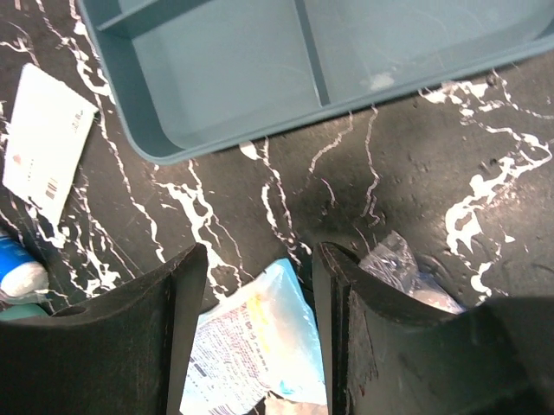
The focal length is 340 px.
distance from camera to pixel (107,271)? ~0.260 m
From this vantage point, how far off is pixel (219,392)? ~0.230 m
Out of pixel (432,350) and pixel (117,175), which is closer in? pixel (432,350)
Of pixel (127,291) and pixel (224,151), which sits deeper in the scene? pixel (224,151)
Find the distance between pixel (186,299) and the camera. ~0.109 m
